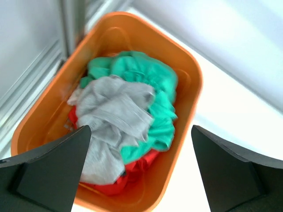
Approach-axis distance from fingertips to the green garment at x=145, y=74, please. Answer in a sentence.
Along where the gripper points, the separation between its tips and the green garment at x=145, y=74 is 21.8cm.
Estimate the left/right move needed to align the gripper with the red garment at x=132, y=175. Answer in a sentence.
The lateral offset of the red garment at x=132, y=175 from the gripper fingertips is 2.1cm left.
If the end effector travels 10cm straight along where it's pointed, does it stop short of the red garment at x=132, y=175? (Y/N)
N
